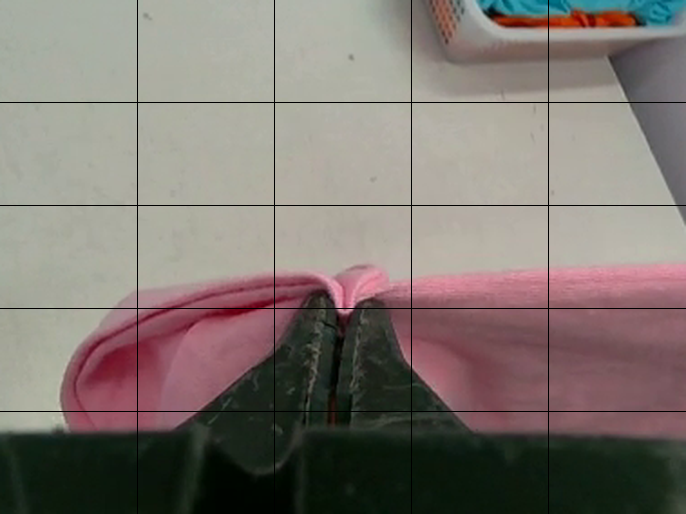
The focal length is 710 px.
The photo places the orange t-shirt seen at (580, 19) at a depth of 0.786 metres.
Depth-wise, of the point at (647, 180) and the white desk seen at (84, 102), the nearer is the white desk seen at (84, 102).
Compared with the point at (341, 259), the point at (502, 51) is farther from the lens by 0.132 metres.
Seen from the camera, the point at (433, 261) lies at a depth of 0.690 metres.
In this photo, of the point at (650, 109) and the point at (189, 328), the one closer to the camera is the point at (189, 328).
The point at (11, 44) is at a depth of 0.598 metres.
